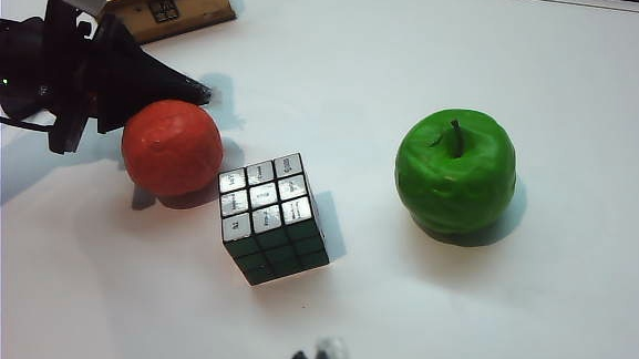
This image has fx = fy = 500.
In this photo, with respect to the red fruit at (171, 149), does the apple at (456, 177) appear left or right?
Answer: right
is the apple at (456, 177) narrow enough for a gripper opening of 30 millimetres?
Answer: no
